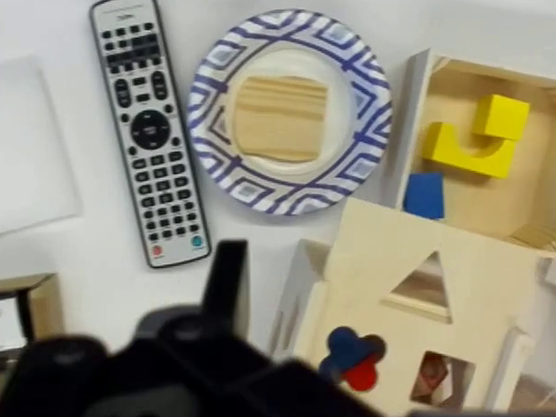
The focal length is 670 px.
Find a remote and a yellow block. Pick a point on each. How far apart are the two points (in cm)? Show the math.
Remote: at (127, 22), depth ~ 49.3 cm
Yellow block: at (500, 117), depth ~ 50.4 cm
Offset in the image plane ~ 28.7 cm
Depth offset = 50.4 - 49.3 = 1.1 cm
Distance = sqrt(offset in the image plane**2 + depth offset**2) = sqrt(28.7**2 + 1.1**2) = 28.7 cm
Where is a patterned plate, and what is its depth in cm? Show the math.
Position in the image: (293, 43)
Edges: (215, 181), (364, 43)
Apparent size = sqrt((364 - 215)**2 + (181 - 43)**2) = 203 px
Real size ~ 14.8 cm
Distance from the camera = focal length * real size / apparent size = 670 * 14.8 / 203 = 48.8 cm
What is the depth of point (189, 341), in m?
0.112
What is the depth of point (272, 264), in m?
0.534
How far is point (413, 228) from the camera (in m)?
0.410
